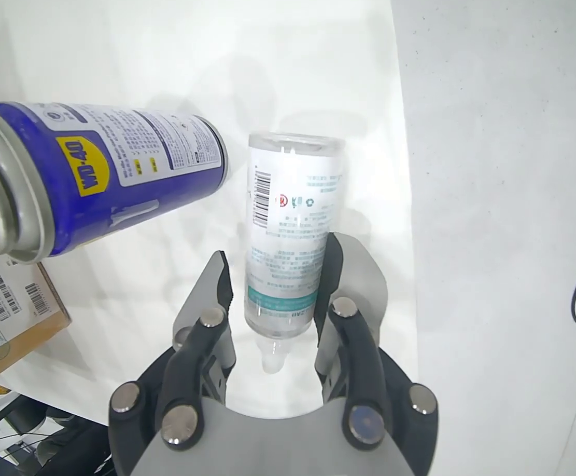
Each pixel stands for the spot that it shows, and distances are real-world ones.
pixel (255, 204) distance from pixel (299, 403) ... 19.0 centimetres
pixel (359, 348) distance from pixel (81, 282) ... 26.6 centimetres
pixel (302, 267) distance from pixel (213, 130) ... 9.2 centimetres
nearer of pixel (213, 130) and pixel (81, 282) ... Pixel (213, 130)
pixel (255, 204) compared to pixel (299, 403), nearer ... Pixel (255, 204)
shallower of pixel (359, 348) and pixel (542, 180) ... Pixel (359, 348)
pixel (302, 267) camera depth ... 10.0 centimetres
